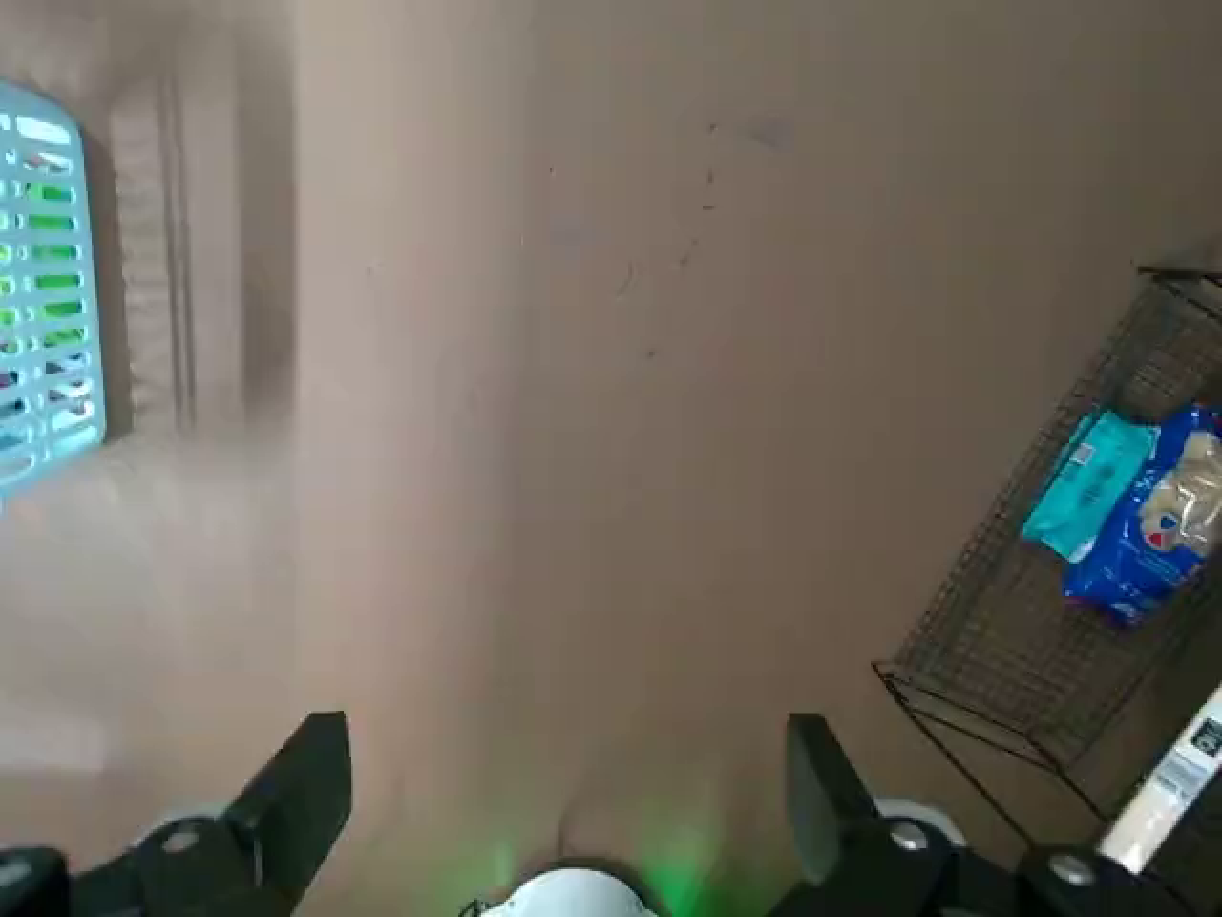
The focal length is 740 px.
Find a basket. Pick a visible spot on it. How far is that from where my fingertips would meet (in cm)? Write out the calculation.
Where the fingertips would meet: at (572, 721), depth ≈ 15.6 cm
Basket: at (48, 287), depth ≈ 49.1 cm
Forward = object depth - fingertip depth = 49.1 - 15.6 = 33.5 cm
Right of the fingertips ≈ -36.9 cm
Down from the fingertips ≈ -17.1 cm
Distance = √(forward² + right² + down²) = √(33.5² + (-36.9)² + (-17.1)²) = 52.7 cm
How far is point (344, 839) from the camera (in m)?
0.698
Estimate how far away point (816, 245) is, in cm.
56.4
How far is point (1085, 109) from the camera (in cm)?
54.4
